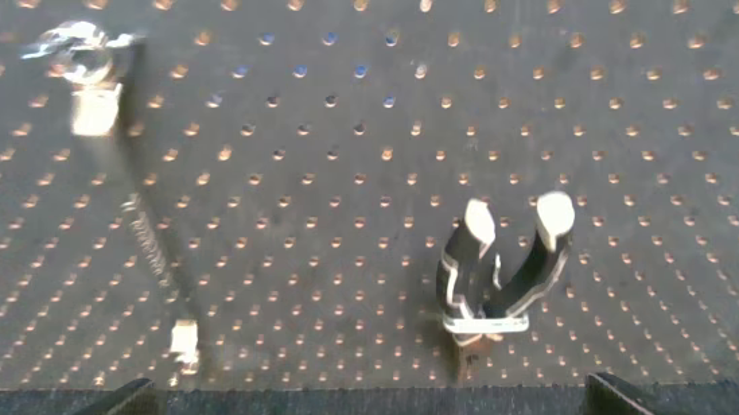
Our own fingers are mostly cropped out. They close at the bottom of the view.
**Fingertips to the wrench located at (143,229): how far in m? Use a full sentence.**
From the fingertips, the distance to the wrench located at (143,229) comes to 0.178 metres.

